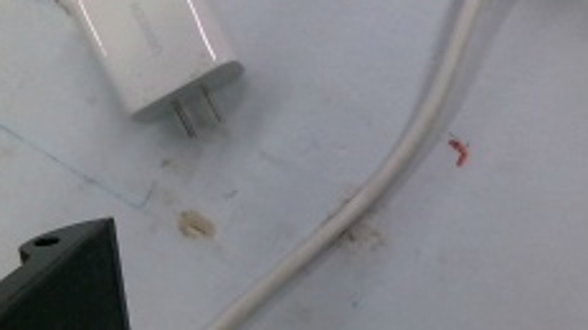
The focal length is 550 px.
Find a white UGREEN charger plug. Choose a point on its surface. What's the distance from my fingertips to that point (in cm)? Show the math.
Where the fingertips would meet: at (387, 262), depth ≈ 11.2 cm
White UGREEN charger plug: at (145, 11), depth ≈ 19.6 cm
Ahead = object depth − fingertip depth = 19.6 − 11.2 = 8.4 cm
Right of the fingertips ≈ -7.8 cm
Down from the fingertips ≈ -8.5 cm
Distance = √(ahead² + right² + down²) = √(8.4² + (-7.8)² + (-8.5)²) = 14.3 cm
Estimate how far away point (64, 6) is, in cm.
22.4
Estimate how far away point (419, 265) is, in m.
0.227
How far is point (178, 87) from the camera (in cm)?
19.7
